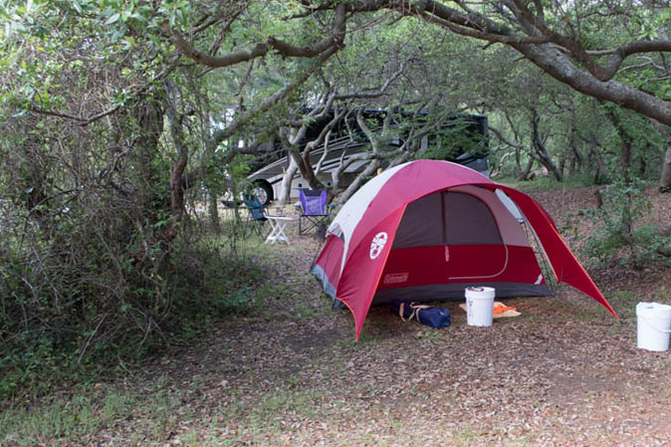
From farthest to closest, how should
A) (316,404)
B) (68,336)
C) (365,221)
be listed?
(365,221), (68,336), (316,404)

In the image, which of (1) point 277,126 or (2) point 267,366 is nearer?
(2) point 267,366

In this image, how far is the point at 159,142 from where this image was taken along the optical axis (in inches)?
199

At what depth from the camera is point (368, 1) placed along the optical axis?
513 centimetres

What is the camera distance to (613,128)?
42.7ft

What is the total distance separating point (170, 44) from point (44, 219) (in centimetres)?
152

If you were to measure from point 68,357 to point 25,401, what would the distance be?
1.65 ft

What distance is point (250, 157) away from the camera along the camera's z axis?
6696 mm

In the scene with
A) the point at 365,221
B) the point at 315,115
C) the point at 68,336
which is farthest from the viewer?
the point at 315,115

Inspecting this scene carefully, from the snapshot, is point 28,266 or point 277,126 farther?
point 277,126

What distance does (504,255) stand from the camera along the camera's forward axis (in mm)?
6402

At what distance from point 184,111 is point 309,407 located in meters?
2.54

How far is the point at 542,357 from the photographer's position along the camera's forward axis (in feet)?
15.2

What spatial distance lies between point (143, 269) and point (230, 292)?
166 centimetres

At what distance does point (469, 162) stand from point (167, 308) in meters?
10.1

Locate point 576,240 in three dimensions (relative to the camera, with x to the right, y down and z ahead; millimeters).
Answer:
(3428, 238, 8435)

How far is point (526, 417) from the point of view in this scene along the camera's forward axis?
3.62 m

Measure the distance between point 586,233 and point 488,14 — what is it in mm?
4081

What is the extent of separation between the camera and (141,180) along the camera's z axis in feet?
16.0

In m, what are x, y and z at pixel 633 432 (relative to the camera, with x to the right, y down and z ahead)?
(1.69, 1.19, 3.30)

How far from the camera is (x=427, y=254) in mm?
6373

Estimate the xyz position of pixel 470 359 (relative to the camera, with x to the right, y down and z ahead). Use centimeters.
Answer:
(106, 107, 471)

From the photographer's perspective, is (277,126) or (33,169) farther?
(277,126)
